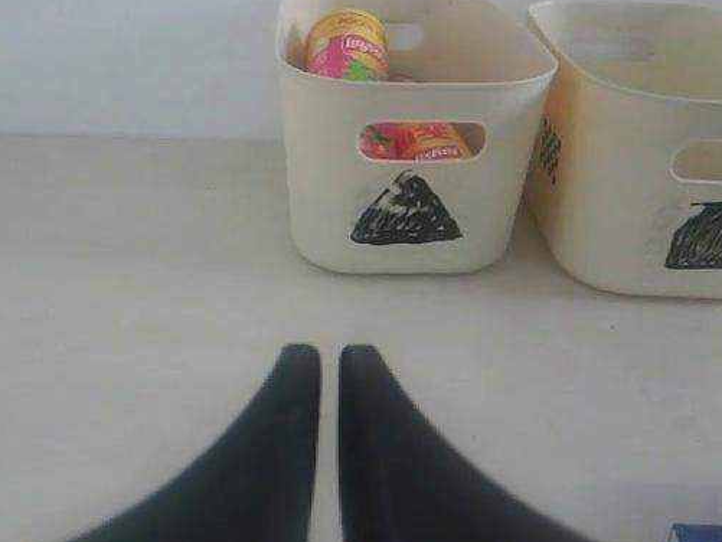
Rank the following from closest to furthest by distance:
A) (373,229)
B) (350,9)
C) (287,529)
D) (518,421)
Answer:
(287,529) → (518,421) → (373,229) → (350,9)

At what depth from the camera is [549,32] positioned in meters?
0.60

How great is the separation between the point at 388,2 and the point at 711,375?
15.34 inches

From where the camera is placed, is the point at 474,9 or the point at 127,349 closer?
the point at 127,349

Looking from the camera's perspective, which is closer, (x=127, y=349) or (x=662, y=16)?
(x=127, y=349)

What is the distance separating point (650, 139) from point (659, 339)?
127mm

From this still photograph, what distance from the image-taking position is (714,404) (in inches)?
16.15

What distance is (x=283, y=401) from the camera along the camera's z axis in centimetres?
9.4

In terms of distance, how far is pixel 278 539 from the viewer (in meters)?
0.06

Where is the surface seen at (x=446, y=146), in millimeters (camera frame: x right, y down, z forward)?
(58, -85, 482)

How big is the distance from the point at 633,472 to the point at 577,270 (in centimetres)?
16.5

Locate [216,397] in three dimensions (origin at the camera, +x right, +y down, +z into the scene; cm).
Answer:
(-7.9, 6.9, 39.3)

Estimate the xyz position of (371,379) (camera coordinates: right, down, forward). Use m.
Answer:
(0.001, 0.016, 0.104)

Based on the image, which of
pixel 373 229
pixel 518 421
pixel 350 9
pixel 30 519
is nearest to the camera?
pixel 30 519

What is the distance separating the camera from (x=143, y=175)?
60.8 centimetres

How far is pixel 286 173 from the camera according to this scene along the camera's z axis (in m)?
0.62

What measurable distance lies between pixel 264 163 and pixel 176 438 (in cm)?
32.7

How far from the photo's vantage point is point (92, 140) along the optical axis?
662mm

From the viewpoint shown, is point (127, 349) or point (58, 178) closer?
point (127, 349)

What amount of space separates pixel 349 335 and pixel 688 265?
223mm

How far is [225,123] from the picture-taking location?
2.192 ft

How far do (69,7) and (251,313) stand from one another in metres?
0.34

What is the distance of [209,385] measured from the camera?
40.0 cm
